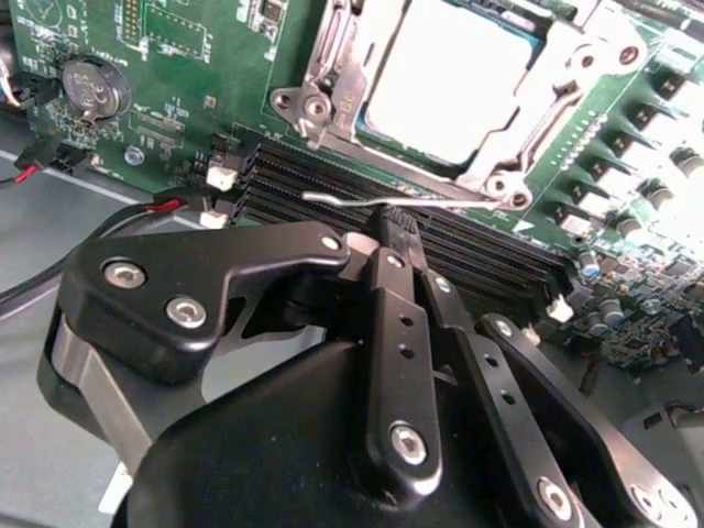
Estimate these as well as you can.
Looking at this photo, what's the depth of point (x=402, y=202), in cm? Just the number. 16.8
Looking at this photo, what's the depth of the green board at (x=187, y=44), in cm? Just the number. 14.4
Looking at this photo, what's the depth of the cpu cover at (x=408, y=153), in cm? Just the number. 15.5
Looking at this photo, what's the depth of point (x=359, y=81), in cm? Just the number. 13.7
Looking at this photo, what's the depth of point (x=59, y=198), in cm? Just the number. 17.3
